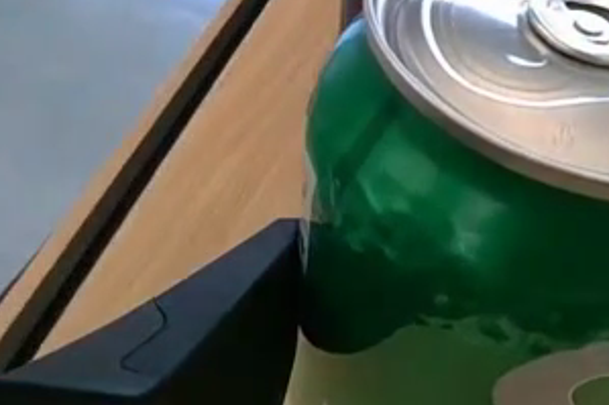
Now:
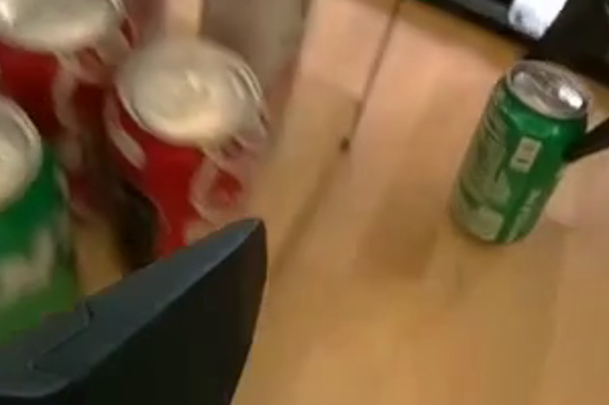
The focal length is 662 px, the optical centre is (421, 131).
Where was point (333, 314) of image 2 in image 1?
out of view
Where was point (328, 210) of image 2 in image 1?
out of view
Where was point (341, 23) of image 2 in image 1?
out of view
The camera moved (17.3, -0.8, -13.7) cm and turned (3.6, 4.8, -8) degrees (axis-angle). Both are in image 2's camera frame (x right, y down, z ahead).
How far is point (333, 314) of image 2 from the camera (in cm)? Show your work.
Same point in image 1: out of view, so can't triangulate
Depth by eye ~ 40.4 cm
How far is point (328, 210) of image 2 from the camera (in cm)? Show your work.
Same point in image 1: out of view, so can't triangulate
Depth by eye ~ 45.4 cm
